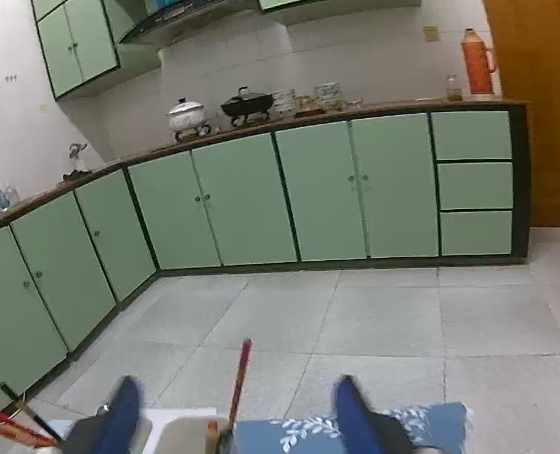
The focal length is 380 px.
Which is more close to camera, the spot at pixel (474,291) or the spot at pixel (83,245)? Answer: the spot at pixel (474,291)
does the spot at pixel (267,297) sit further than 77 centimetres away from the lens Answer: yes
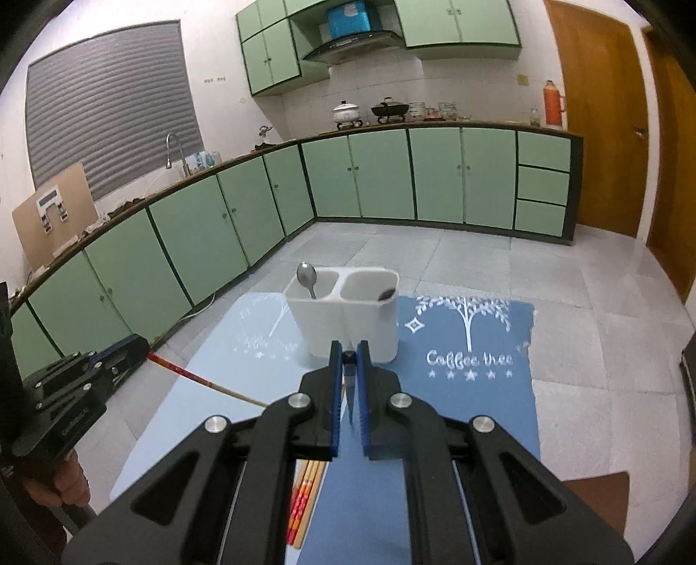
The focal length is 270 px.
Which is more close to camera, the spot at pixel (126,301) or the spot at pixel (158,411)? Answer: the spot at pixel (158,411)
does the spot at pixel (245,285) sit further than 300 centimetres away from the lens Answer: no
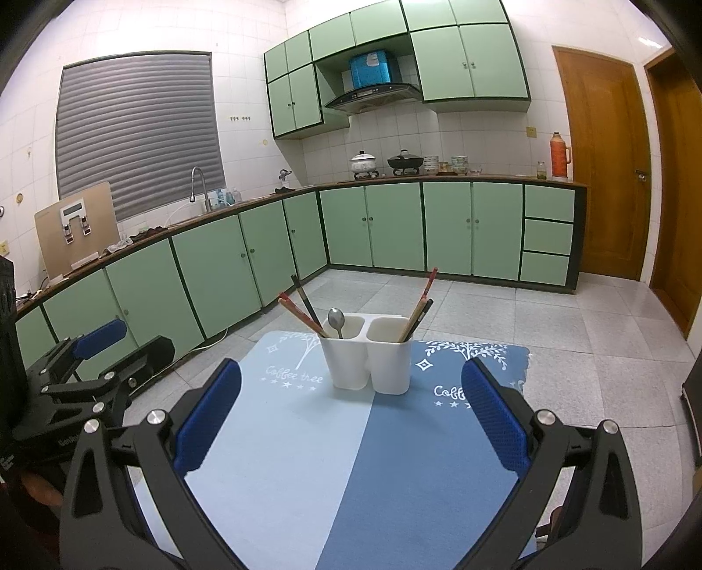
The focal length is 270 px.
Which is more close to camera, the spot at pixel (191,333) or the spot at pixel (403,454)? Answer: the spot at pixel (403,454)
does the spot at pixel (413,169) sit further than 500 centimetres away from the lens Answer: no
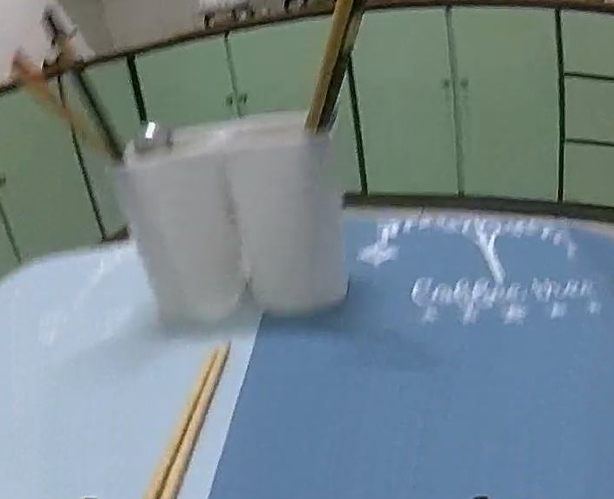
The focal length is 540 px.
Which is more close to camera, the spot at pixel (56,458) or the spot at pixel (506,297)? Answer: the spot at pixel (56,458)
does the spot at pixel (603,205) sit further than 300 centimetres away from the lens Answer: no
